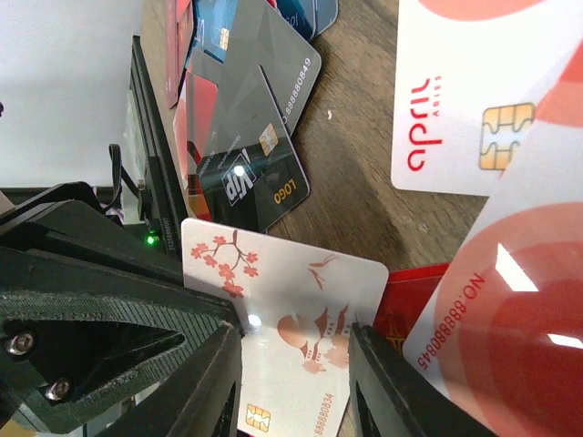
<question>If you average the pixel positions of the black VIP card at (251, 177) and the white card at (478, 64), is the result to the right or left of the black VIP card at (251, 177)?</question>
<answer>right</answer>
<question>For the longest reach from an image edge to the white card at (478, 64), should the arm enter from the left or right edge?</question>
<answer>left</answer>
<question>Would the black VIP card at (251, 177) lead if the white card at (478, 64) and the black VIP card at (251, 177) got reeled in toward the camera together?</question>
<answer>no</answer>
